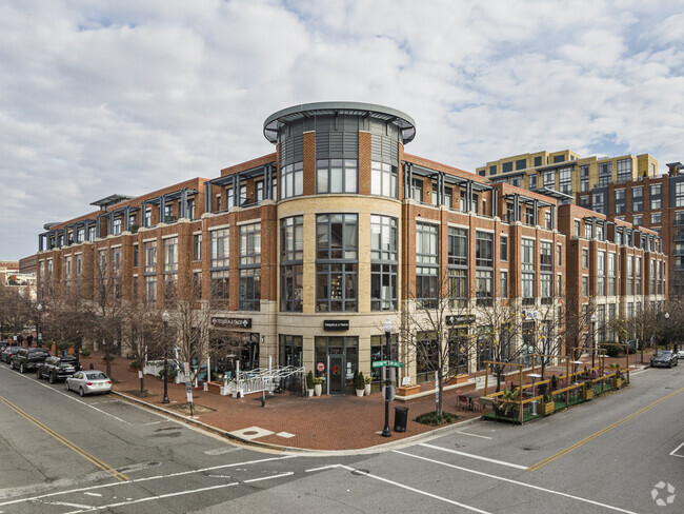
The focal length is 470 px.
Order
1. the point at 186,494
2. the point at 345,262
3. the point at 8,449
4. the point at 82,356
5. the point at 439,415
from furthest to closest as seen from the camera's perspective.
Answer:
the point at 82,356 > the point at 345,262 > the point at 439,415 > the point at 8,449 > the point at 186,494

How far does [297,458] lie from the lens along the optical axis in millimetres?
16656

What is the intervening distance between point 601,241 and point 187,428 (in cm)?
5171

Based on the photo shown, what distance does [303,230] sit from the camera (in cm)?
2948

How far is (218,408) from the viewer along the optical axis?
24469 mm

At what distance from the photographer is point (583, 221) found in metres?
54.6

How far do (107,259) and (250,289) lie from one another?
26080 mm

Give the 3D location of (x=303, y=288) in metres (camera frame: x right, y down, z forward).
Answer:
(-2.38, 1.92, 29.11)

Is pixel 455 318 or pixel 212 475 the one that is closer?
pixel 212 475

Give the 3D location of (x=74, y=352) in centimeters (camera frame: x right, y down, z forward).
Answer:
(-2593, 922, 4550)

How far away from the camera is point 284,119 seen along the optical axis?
98.6ft

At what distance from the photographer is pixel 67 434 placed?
63.2 feet

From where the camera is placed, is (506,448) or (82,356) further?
(82,356)

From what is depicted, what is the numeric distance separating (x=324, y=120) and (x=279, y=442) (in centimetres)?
1921

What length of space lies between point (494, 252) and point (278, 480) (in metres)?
30.6

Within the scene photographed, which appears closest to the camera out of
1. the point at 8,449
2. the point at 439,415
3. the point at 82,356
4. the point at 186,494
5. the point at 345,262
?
the point at 186,494

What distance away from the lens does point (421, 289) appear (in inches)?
1293

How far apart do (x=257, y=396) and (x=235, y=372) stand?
5.43 metres

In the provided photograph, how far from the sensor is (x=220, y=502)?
12.4 meters

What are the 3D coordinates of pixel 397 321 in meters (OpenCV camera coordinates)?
(3.57, 4.18, 30.33)

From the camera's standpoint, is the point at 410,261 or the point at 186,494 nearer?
the point at 186,494

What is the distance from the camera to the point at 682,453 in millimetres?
17297

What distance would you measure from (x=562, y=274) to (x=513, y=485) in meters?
40.3
